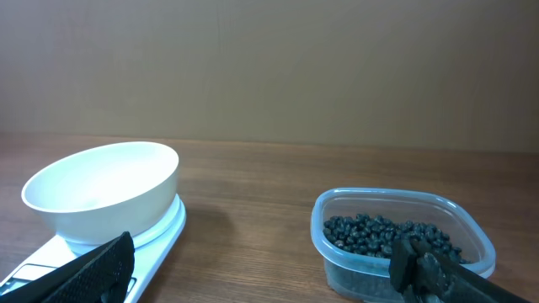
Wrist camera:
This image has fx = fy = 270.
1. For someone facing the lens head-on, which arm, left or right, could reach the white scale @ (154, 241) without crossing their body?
right
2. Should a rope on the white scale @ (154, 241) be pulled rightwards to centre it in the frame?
yes
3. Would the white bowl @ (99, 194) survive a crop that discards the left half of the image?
no
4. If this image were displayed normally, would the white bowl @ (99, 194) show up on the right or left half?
left
